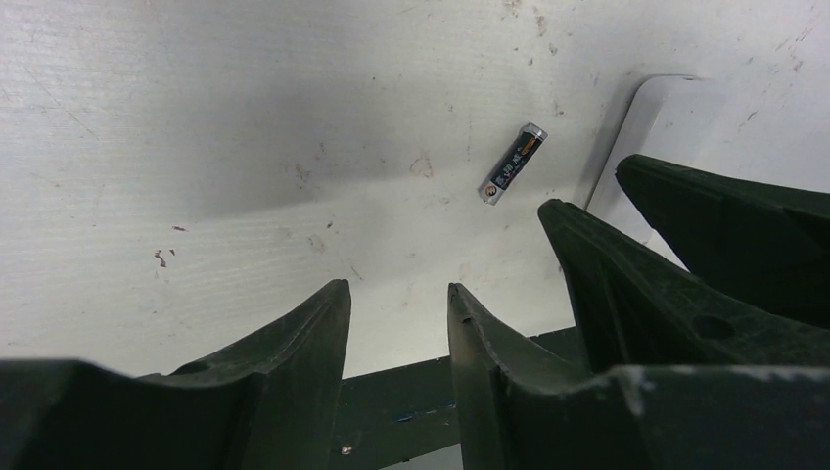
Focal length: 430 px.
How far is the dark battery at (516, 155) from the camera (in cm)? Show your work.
Real span ≈ 4.1 cm
Endpoints: (485, 200), (537, 127)
Apparent span = √((537 - 485)² + (200 - 127)²) = 90 px
Distance from the camera = focal length · real span / apparent span = 430 · 4.1 / 90 = 19.6 cm
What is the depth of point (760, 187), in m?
0.146
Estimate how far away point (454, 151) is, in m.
0.193
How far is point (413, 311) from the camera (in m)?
0.251
